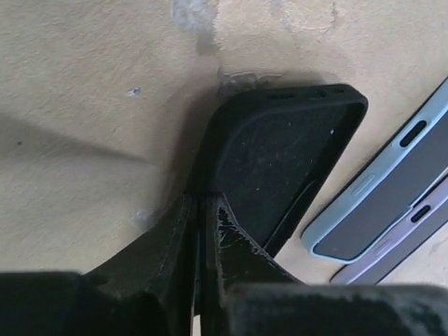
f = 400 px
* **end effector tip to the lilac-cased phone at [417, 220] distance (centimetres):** 24.8
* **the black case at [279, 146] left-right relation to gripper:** right
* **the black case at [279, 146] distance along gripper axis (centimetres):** 2.6
